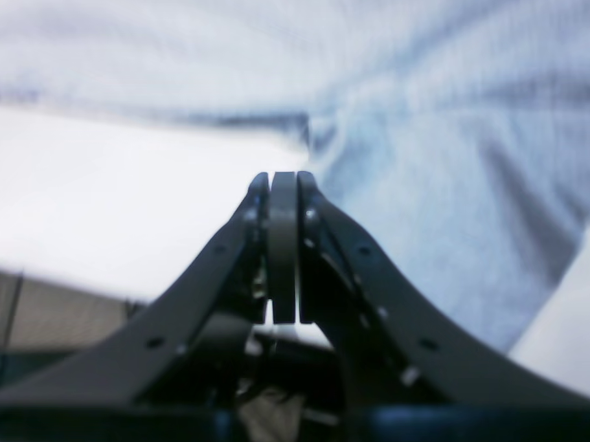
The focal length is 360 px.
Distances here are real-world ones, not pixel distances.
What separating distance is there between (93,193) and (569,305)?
29.6cm

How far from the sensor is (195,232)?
0.22 meters

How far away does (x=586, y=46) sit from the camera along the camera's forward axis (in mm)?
242

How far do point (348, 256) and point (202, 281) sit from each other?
0.03m

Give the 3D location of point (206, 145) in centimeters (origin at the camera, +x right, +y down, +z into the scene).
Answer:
(-5.9, -5.1, 24.2)

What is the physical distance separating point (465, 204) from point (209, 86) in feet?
0.63

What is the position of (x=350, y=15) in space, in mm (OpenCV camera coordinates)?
(41, -150, 254)

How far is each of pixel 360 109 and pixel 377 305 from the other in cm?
20.2

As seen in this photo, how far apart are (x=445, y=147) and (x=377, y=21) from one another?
0.11 m

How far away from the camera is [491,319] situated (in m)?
0.20

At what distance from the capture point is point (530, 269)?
20.3cm

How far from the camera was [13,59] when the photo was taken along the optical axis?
268mm

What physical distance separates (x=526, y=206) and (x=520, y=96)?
0.08m

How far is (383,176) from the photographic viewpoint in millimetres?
228

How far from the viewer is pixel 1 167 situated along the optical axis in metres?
0.24

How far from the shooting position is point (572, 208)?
20.9 cm

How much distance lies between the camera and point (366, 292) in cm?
7.1

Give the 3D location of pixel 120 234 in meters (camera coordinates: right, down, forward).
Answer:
(-0.108, 0.008, 0.227)
